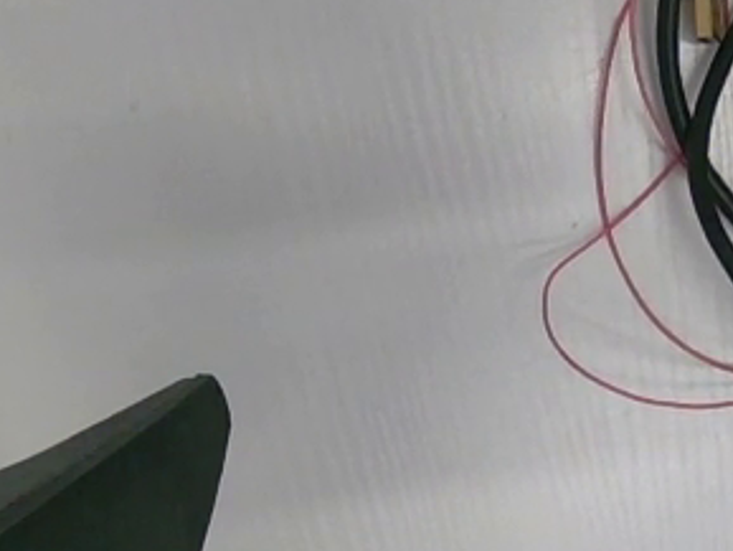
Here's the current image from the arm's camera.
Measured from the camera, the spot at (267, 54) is twenty-six centimetres away.
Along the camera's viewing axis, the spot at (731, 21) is twenty-five centimetres out.
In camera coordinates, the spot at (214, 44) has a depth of twenty-six centimetres.
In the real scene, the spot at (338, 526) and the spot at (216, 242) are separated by nine centimetres, point to point.
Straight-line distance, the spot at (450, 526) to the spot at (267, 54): fourteen centimetres.
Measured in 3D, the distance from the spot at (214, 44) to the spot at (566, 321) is twelve centimetres.
